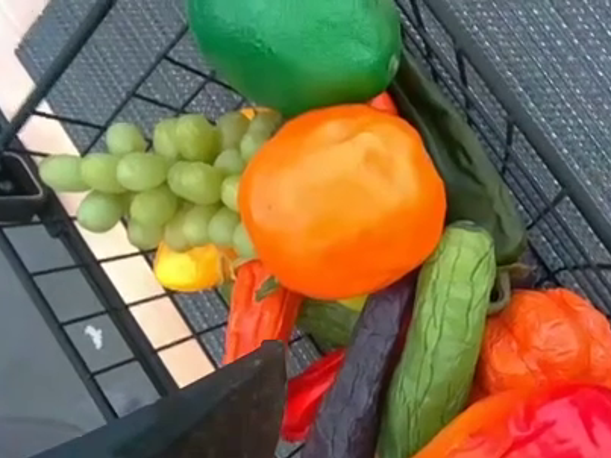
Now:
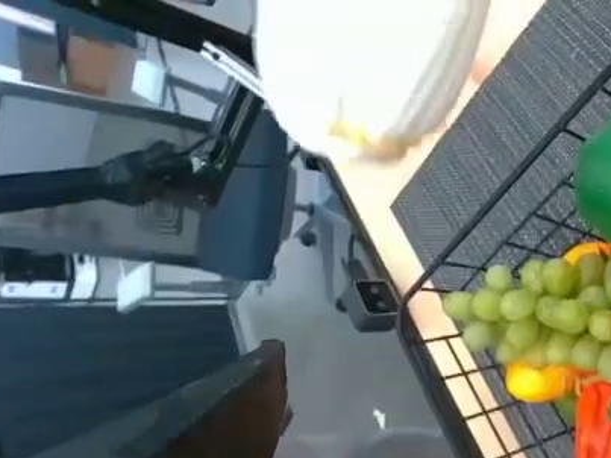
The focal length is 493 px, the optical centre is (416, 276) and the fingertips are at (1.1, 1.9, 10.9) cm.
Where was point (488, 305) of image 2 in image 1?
[102, 171]
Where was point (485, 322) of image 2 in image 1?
[108, 195]
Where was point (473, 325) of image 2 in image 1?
[93, 199]
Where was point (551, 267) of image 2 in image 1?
[184, 125]
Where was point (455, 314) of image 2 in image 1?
[60, 184]
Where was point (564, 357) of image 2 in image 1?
[202, 234]
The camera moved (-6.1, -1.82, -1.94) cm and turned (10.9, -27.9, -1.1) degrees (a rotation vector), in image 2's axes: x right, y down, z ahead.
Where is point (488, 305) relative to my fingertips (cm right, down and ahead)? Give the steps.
In image 1: (102, 171)
Lens distortion: small
Without the rotation = (102, 171) rotated by (-10.9, 27.9, 1.1) degrees = (381, 274)
Parallax in x = 381 - 488 = -107 px
Pixels from centre = 381 - 416 = -35 px
Depth = (focal length · move right - pixels from centre · move ahead) / parallax = (493 · (-6.1) - (-35) · (-1.94)) / (-107) = (-3007.3 - 67.9) / (-107) = -3075.2 / (-107) = 28.7 cm
Right of the camera = (x - centre x) · depth / focal length = (488 - 416) · 28.7 / 493 = 4.2 cm
Down from the camera = (y - centre y) · depth / focal length = (305 - 276) · 28.7 / 493 = 1.7 cm
From the fingertips = (right, down, depth) - fingertips = (4.2, 1.7, 28.7) - (1.1, 1.9, 10.9) = (3.1, -0.2, 17.8) cm
Between the fingers? no
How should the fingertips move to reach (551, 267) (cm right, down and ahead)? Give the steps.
In image 1: (184, 125)
Lens distortion: small
Without the rotation = (184, 125) rotated by (-10.9, 27.9, 1.1) degrees = (445, 232)
Parallax in x = 445 - 551 = -106 px
Pixels from centre = 445 - 416 = 29 px
Depth = (focal length · move right - pixels from centre · move ahead) / parallax = (493 · (-6.1) - 29 · (-1.94)) / (-106) = (-3007.3 - (-56.26)) / (-106) = -2951.04 / (-106) = 27.8 cm
Right of the camera = (x - centre x) · depth / focal length = (551 - 416) · 27.8 / 493 = 7.6 cm
Down from the camera = (y - centre y) · depth / focal length = (267 - 276) · 27.8 / 493 = -0.5 cm
From the fingertips = (right, down, depth) - fingertips = (7.6, -0.5, 27.8) - (1.1, 1.9, 10.9) = (6.5, -2.4, 16.9) cm
Between the fingers? no
